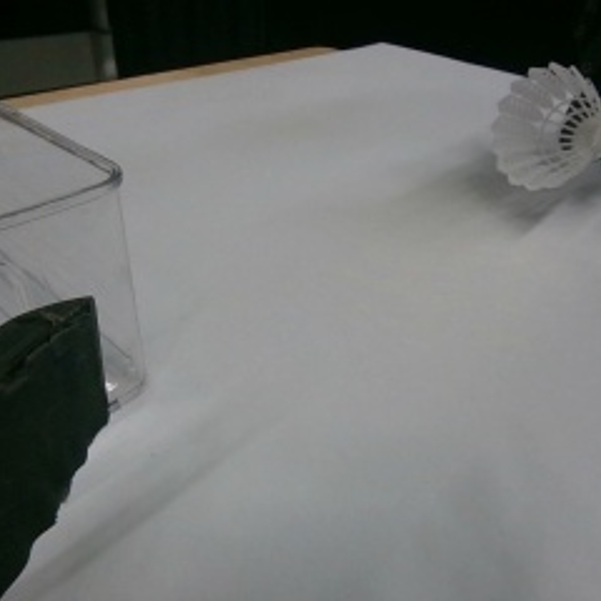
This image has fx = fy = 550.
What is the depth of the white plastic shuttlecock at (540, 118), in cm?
30.5
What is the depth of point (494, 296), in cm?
25.2
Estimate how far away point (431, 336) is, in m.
0.225
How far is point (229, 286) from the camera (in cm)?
24.4
